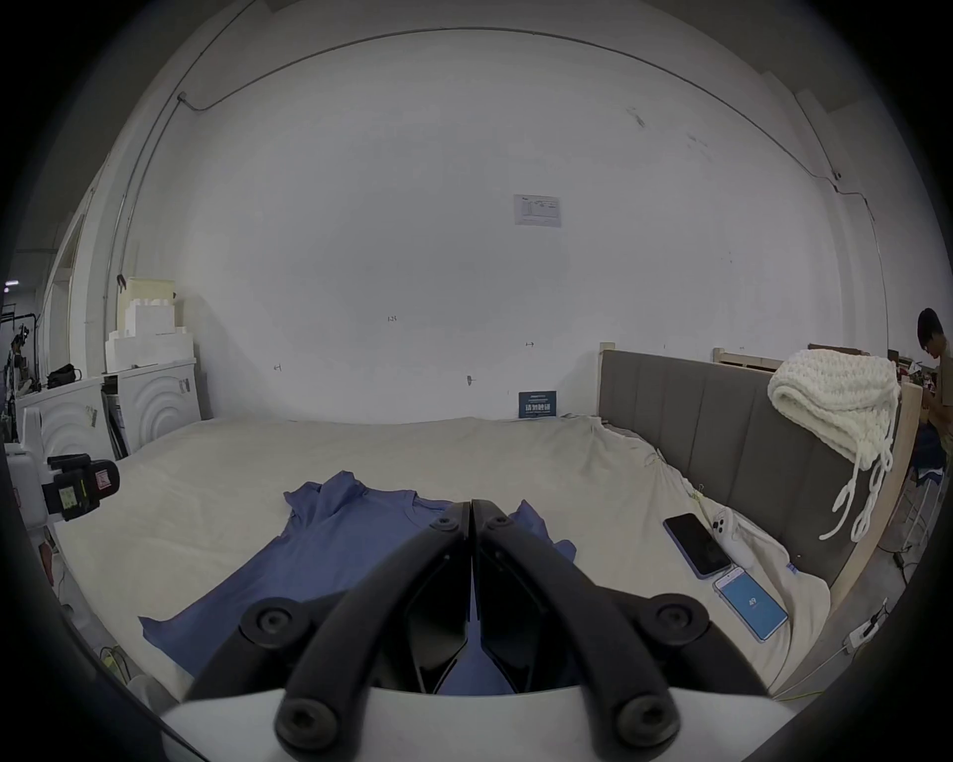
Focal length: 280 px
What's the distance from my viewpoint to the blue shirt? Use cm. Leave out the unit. 46.0
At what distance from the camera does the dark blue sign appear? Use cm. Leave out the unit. 127.9
